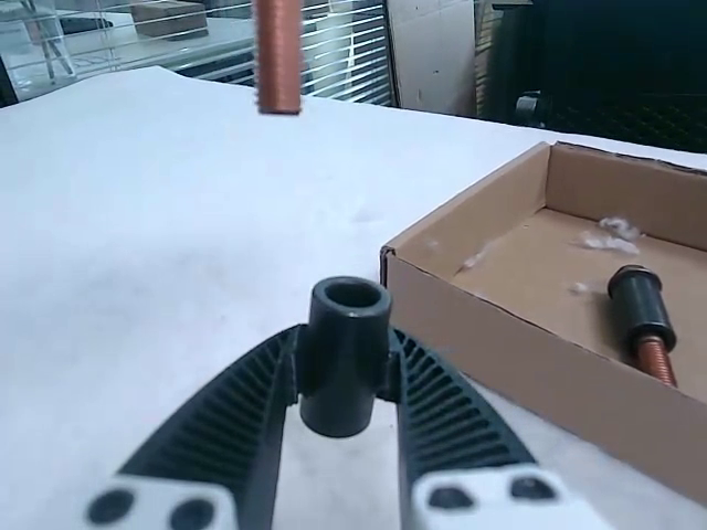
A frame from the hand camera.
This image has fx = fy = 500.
Input: What would you say the width of the sleeve is? Report lengths in inches. Leave out the unit.
Output: 1.0
Input: Quick question, how long is the sleeve? Report lengths in inches. Leave out the unit.
Output: 1.6
Input: How far is the sleeve from me, looking through this camera? Report lengths in inches. Leave out the unit.
Output: 4.5
